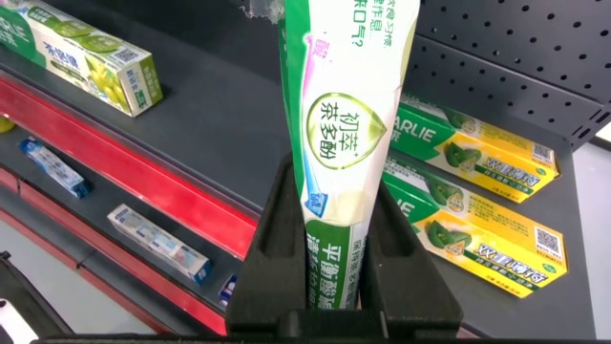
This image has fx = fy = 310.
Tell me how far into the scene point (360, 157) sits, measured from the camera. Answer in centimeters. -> Close to 6.3 cm.
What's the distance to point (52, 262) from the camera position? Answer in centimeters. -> Depth: 109.4 cm.
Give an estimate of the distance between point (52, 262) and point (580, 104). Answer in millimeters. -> Roughly 1462 mm.
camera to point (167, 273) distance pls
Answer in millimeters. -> Around 625 mm.
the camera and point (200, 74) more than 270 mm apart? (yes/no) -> Yes
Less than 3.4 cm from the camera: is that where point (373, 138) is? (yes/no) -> No
